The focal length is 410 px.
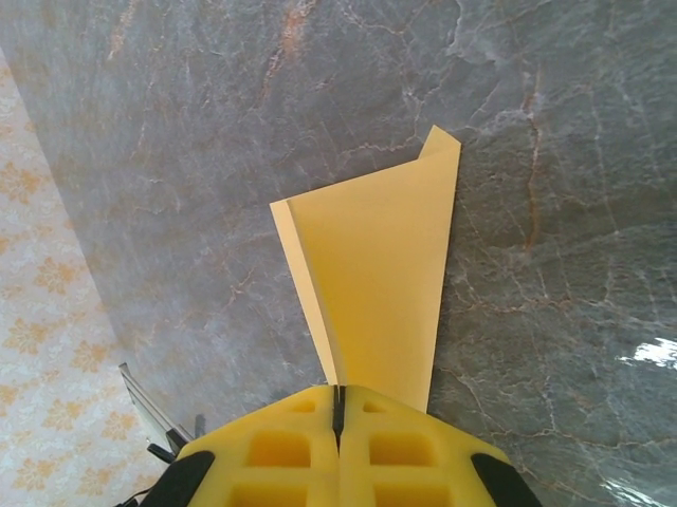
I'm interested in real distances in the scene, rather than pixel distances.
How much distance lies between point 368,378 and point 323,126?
9.1 centimetres

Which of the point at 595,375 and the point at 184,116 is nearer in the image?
the point at 595,375

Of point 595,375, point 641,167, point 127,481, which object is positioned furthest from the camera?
point 127,481

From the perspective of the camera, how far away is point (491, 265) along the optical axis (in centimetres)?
11.4

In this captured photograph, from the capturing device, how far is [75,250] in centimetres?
60.0

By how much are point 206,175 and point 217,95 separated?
4.8 cm

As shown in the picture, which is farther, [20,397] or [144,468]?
[144,468]

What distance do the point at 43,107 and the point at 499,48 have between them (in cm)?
50.6

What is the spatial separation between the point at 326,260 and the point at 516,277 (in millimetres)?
62

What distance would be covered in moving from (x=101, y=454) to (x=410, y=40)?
81.0 cm

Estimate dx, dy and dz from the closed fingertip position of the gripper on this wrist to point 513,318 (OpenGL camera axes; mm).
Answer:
(47, 16, -21)

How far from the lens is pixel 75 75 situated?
32.1cm

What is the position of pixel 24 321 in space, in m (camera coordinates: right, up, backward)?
(-0.449, -0.101, -0.578)

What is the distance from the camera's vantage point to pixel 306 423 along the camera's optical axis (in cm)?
7.3

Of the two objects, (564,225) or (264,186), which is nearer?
(564,225)

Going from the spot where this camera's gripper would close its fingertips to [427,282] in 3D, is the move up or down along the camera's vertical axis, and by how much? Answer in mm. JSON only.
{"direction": "up", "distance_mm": 25}

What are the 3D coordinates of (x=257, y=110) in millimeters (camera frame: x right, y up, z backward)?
(-34, 56, -166)

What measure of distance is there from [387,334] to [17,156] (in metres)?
0.617

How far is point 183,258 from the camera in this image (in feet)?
0.943

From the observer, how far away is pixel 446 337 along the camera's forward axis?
135 millimetres

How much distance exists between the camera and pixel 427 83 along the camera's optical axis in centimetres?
10.8

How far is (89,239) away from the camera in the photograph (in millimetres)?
505

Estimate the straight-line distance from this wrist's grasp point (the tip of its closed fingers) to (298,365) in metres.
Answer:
0.129

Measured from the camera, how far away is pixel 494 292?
0.116 meters

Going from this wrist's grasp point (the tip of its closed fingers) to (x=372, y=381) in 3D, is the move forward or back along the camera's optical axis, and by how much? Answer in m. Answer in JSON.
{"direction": "forward", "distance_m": 0.055}

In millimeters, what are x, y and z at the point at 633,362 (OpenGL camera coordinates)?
(68, -26, -95)

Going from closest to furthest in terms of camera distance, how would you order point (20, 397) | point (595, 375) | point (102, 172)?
1. point (595, 375)
2. point (102, 172)
3. point (20, 397)
